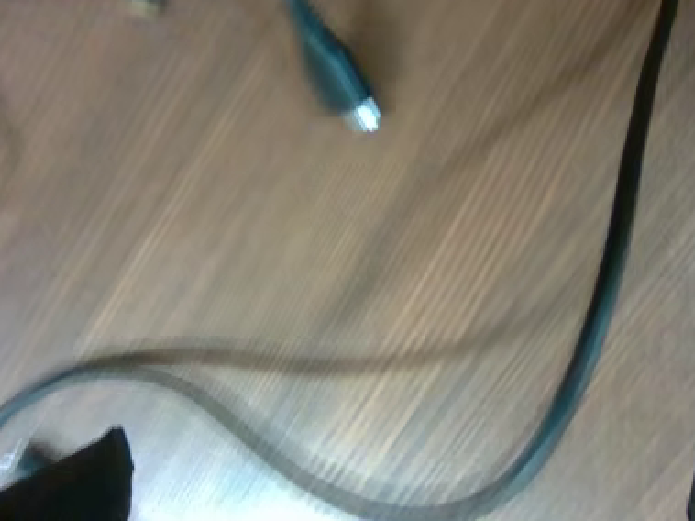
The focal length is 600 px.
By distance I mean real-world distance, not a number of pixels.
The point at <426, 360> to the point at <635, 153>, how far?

10.8 centimetres

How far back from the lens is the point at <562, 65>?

20.8 centimetres

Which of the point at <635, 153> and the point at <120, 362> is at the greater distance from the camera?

the point at <120, 362>

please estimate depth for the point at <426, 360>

22.5 centimetres

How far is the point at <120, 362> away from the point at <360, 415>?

10.9 centimetres

